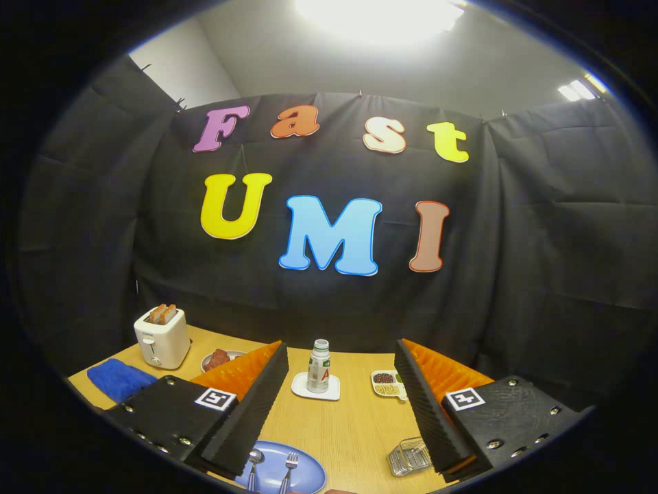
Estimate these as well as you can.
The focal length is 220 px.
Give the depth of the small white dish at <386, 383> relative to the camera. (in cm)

52.8 centimetres

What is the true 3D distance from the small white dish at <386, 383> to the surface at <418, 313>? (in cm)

35.6 centimetres

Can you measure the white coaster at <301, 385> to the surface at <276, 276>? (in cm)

45.6 centimetres

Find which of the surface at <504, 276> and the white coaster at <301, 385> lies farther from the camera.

The surface at <504, 276>

